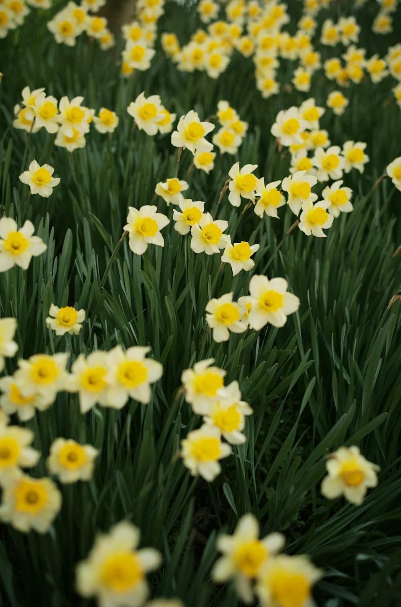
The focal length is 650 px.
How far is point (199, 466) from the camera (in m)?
0.85
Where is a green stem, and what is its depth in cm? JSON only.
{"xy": [112, 258], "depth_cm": 118.5}
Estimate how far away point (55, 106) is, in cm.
139.9
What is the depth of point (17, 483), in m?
0.79
